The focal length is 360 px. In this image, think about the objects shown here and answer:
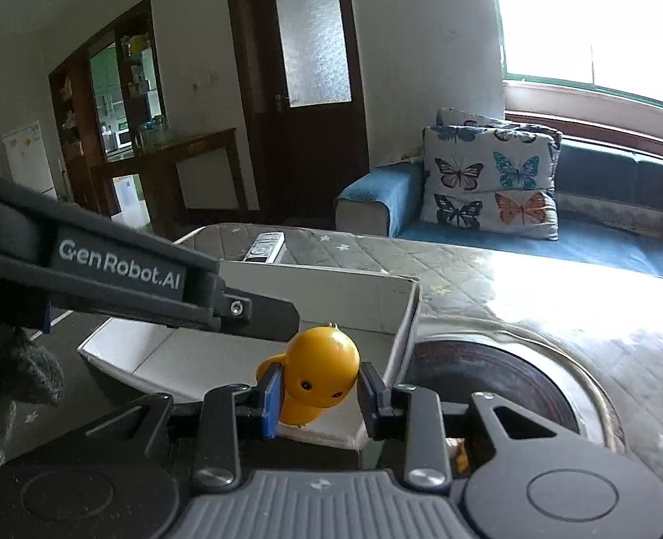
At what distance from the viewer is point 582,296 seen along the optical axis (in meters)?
0.37

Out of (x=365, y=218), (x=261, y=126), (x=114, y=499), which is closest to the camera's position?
(x=114, y=499)

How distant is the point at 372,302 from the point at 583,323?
240 mm

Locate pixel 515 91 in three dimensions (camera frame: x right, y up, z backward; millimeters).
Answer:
(1184, 1148, -1901)

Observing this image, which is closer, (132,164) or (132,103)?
(132,164)

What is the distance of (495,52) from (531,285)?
1.64 m

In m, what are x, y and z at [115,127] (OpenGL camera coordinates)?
(-2.546, 1.723, -3.496)

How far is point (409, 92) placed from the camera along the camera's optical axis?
1718 mm

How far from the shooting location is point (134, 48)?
232.6 cm

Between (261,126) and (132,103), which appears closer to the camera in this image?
(261,126)

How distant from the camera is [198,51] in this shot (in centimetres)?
209.3

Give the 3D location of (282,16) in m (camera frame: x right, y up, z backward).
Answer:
(-0.320, 1.756, -2.035)

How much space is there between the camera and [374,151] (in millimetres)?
1949

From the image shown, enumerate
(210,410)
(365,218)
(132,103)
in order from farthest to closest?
(132,103)
(365,218)
(210,410)

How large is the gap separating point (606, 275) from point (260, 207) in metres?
2.31

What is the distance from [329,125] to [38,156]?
3.15 meters

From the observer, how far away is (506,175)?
1347 millimetres

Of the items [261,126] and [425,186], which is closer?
[425,186]

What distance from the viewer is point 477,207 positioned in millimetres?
1390

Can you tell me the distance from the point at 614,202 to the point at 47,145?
5123 mm

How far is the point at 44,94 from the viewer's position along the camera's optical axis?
2.85m

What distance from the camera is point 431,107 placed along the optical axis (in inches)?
67.11

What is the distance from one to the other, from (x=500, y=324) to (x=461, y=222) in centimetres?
114.8
